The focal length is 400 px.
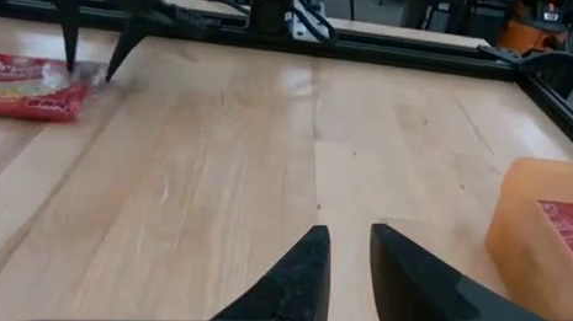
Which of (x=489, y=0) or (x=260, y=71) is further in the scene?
(x=489, y=0)

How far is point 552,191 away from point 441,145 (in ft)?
0.448

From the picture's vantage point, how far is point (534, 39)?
8.425 feet

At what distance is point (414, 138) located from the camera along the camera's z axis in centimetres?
40.2

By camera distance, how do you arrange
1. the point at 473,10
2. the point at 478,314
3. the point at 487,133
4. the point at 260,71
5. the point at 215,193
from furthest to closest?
the point at 473,10
the point at 260,71
the point at 487,133
the point at 215,193
the point at 478,314

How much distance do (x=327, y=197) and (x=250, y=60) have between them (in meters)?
0.259

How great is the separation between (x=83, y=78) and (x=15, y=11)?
227 mm

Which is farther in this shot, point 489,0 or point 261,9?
point 489,0

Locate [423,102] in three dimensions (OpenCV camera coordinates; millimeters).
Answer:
(165, -70, 472)

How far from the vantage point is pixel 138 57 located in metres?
0.482

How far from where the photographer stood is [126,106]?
392 mm

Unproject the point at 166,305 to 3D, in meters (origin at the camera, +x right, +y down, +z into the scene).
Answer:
(-0.068, 0.083, 0.227)

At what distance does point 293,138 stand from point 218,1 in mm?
368

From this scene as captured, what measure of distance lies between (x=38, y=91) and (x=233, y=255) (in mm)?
251

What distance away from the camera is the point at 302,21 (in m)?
0.560

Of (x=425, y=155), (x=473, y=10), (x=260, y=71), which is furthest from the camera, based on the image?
(x=473, y=10)

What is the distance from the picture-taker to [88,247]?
25.4 cm

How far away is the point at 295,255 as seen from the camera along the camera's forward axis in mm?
83

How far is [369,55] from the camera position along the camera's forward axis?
0.545 m

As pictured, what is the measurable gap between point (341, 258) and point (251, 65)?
0.307 meters

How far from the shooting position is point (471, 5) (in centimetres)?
250.3

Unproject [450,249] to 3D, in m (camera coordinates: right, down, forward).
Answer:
(0.121, 0.065, 0.284)

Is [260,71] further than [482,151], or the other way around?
[260,71]
